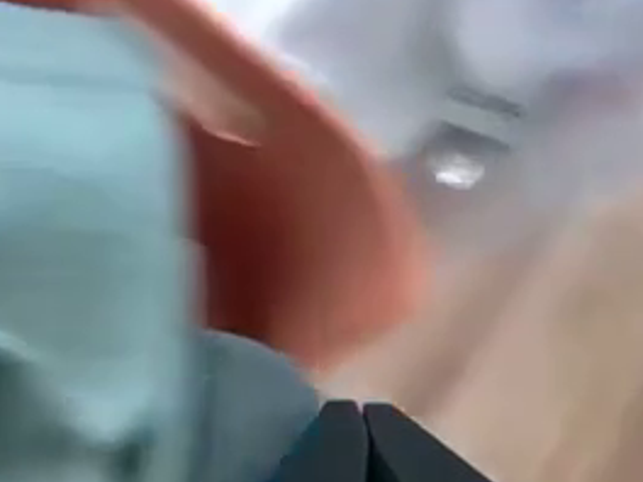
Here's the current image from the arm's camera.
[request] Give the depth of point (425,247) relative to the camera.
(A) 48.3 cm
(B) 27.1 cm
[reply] B
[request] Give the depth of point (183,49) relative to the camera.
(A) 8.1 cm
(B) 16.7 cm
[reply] B
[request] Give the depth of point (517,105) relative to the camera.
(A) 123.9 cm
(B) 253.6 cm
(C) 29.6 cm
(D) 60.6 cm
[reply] C
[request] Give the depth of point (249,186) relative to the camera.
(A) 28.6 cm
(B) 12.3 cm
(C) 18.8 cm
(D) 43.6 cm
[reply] C
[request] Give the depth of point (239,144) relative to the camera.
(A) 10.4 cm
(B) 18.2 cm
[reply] B
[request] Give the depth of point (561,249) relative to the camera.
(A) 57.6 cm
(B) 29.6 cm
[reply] B
